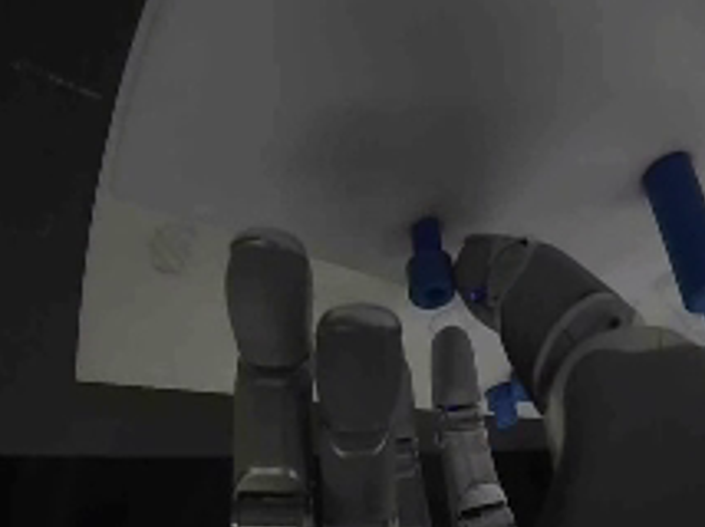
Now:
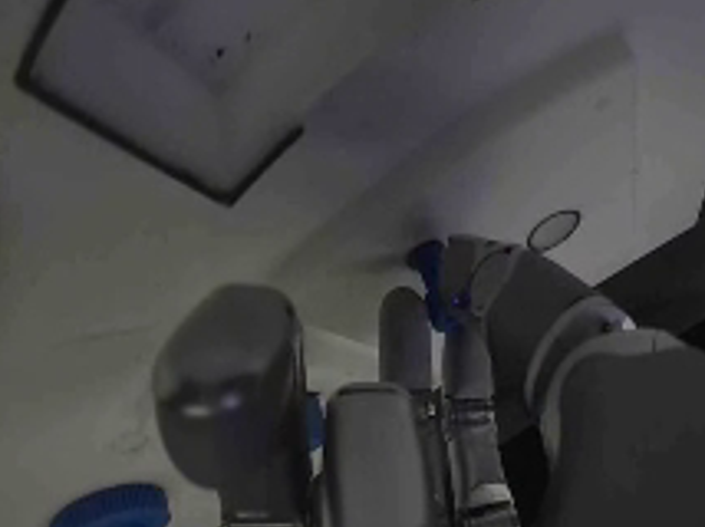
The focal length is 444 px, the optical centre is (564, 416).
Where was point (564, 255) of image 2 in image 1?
out of view
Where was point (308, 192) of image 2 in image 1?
out of view
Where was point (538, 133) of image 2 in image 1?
out of view
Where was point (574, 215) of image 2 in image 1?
out of view
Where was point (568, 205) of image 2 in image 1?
out of view
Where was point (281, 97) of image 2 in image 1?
out of view
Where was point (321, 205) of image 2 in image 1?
out of view
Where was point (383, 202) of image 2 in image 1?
out of view
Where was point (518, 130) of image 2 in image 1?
out of view
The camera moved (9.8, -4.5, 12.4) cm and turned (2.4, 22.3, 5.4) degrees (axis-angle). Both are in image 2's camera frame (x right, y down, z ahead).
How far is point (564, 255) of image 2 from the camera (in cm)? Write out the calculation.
Match in image 1: out of view, so can't triangulate
Estimated depth: about 19.0 cm
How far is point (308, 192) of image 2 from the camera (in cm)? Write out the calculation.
Match in image 1: out of view, so can't triangulate
Estimated depth: about 8.9 cm
